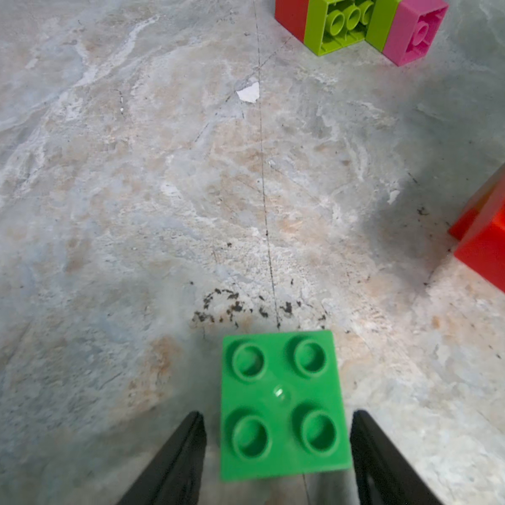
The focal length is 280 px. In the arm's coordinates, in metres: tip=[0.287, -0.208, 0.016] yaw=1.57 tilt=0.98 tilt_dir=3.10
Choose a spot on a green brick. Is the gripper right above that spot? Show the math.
Green brick: at (284, 428)
Going straight down, the gripper lands at: (278, 417)
Offset right in the picture ~ 0.000 m
Offset up in the picture ~ -0.003 m
Picture right, in the arm's axes = (cos(yaw), sin(yaw)) = (cos(1.57), sin(1.57)) = (0.001, 1.000)
Picture up, in the arm's axes = (-sin(yaw), cos(yaw)) = (-1.000, 0.001)
Move = offset right * picture right + offset up * picture up = 0.000 * (0.001, 1.000) + (-0.003) * (-1.000, 0.001) = (0.003, 0.000) m
Goal = tip + move = (0.287, -0.208) + (0.003, 0.000) = (0.290, -0.208) m
Distance to move = sqrt(0.003**2 + 0.000**2) = 0.003 m
Lined up (within 0.02 m)? 0.003 < 0.02, so yes
